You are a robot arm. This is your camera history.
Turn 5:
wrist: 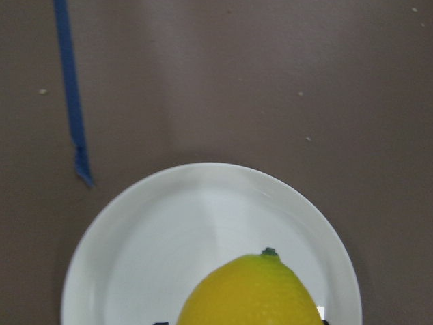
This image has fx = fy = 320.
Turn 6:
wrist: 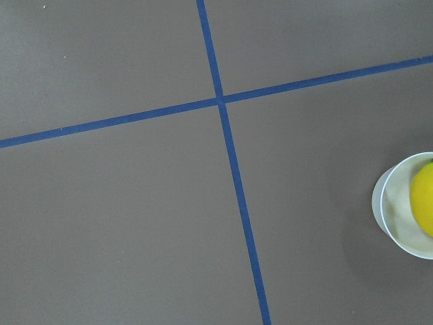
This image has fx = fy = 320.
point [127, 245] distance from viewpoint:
389 mm
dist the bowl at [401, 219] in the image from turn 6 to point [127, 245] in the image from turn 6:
338 mm
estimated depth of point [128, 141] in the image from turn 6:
399 mm
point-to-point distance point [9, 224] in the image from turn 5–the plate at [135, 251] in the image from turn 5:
95 mm
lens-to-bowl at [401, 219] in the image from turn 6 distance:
389 mm
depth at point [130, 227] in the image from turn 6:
390 mm
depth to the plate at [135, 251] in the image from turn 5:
225 mm
